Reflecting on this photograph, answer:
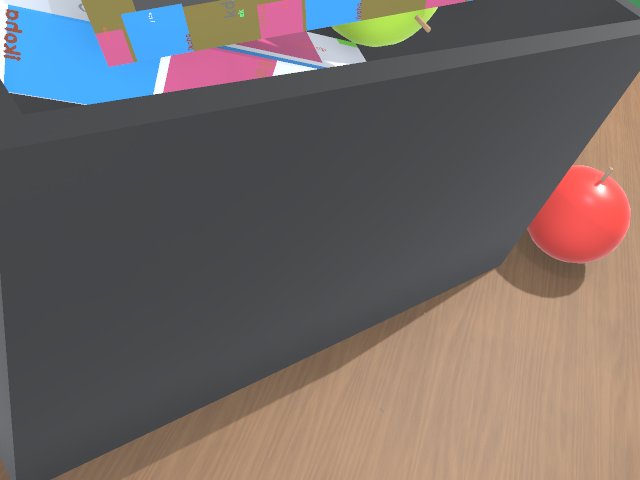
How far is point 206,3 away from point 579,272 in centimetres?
31.0

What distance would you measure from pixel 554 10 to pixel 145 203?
258 millimetres

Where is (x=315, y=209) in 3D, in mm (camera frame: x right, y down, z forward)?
(-2, -11, 232)

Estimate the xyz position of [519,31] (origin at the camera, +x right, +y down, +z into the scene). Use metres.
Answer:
(0.108, -0.113, 0.359)

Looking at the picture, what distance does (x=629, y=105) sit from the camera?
0.648 meters

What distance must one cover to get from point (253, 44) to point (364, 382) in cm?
17.2

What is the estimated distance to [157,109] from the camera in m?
0.160

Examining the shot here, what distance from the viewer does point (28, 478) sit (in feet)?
0.810

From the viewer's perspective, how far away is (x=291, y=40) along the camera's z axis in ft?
1.051

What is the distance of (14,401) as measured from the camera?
0.205m

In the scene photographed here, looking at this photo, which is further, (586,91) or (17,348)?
(586,91)

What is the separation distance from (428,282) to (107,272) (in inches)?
8.40

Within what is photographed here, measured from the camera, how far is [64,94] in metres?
0.282

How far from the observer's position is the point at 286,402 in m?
0.312

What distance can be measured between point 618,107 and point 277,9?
1.591 ft

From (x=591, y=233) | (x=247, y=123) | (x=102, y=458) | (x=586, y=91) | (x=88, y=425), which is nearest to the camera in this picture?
(x=247, y=123)

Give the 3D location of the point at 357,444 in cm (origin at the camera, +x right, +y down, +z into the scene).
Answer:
(1.7, 9.5, 30.8)

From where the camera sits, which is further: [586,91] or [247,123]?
[586,91]

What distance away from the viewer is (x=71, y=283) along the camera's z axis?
0.594ft

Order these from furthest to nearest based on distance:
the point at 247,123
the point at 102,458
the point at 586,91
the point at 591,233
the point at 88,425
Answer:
the point at 591,233
the point at 586,91
the point at 102,458
the point at 88,425
the point at 247,123

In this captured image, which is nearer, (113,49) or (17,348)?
(17,348)

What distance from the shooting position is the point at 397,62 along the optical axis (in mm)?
211

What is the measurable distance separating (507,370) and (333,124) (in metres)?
0.220
